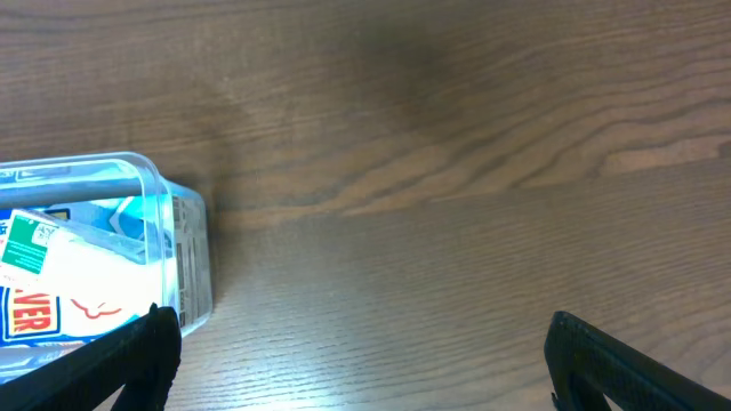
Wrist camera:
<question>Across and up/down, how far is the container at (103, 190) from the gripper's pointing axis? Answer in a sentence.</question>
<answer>Shift 19.1 cm left and 3.1 cm down.</answer>
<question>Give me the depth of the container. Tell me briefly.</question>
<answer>Close to 27.0 cm.</answer>
